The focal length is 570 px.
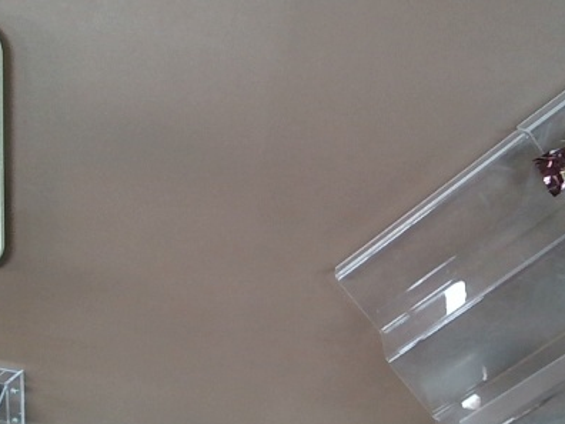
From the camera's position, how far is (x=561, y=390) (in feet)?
1.864

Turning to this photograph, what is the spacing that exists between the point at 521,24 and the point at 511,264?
8.98 inches

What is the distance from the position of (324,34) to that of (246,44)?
0.074 metres

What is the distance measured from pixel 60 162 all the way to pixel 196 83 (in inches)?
6.45

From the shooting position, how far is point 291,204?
579 mm

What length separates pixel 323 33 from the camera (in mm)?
539

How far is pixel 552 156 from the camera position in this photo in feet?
1.630

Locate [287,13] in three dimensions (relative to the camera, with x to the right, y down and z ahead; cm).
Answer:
(0.5, -18.1, 53.9)

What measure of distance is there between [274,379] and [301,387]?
1.27 inches

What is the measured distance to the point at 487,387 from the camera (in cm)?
59.1

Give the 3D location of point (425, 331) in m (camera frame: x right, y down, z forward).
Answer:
(0.152, 0.127, 0.585)

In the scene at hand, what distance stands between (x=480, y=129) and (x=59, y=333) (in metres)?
0.503

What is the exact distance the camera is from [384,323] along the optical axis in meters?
0.593

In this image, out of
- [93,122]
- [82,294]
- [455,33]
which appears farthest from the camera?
[82,294]

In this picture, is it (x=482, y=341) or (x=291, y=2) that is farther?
(x=482, y=341)

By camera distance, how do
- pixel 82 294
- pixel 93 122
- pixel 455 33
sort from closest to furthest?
pixel 455 33 → pixel 93 122 → pixel 82 294

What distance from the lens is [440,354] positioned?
595mm

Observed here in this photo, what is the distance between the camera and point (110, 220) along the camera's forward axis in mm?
604

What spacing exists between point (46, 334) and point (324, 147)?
37.9 centimetres

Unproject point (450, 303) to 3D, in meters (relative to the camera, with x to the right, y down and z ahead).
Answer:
(0.174, 0.095, 0.576)

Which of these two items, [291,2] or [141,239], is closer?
[291,2]

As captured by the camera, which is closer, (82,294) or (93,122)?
(93,122)

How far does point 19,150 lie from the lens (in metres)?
0.600
